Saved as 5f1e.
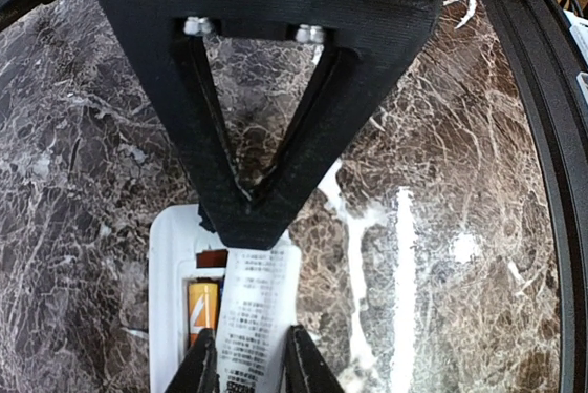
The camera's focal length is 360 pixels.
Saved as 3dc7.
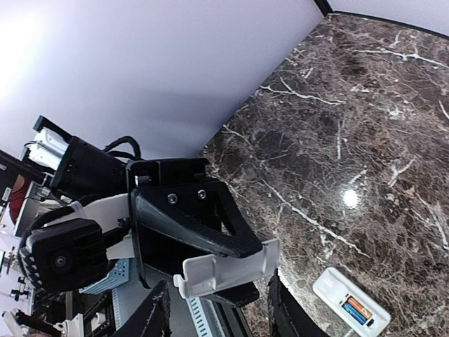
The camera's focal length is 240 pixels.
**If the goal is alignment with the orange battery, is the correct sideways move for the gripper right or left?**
right

